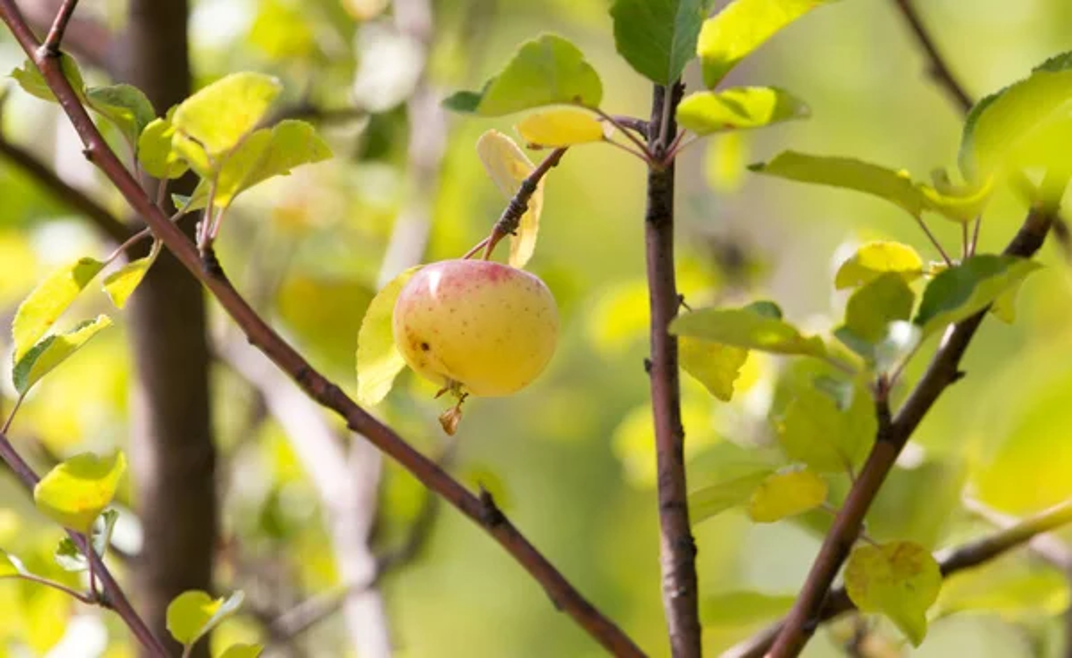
> If you measured straight from the spot at (651, 50) to the apple at (476, 326) with a ruler, what would you get? (Unit: centimetres)
10.3 centimetres
> Give me the direct distance from the yellow leaf at (510, 183) to the green leaf at (879, 185). (Unit: centimetres)
13.1 centimetres
> Distance of the sunlit leaf at (535, 81) relative to the spot at (1060, 424)? (Unit: centimetres)
17.8 centimetres
> what is distance of the apple to the camera
(Unit: centimetres)
62.7 centimetres
